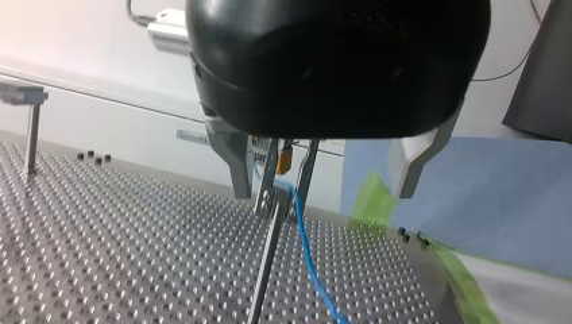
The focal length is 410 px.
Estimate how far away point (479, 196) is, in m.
0.926
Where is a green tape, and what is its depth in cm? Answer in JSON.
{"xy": [374, 204], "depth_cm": 70.3}
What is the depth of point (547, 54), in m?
1.128
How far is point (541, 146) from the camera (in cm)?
104.6
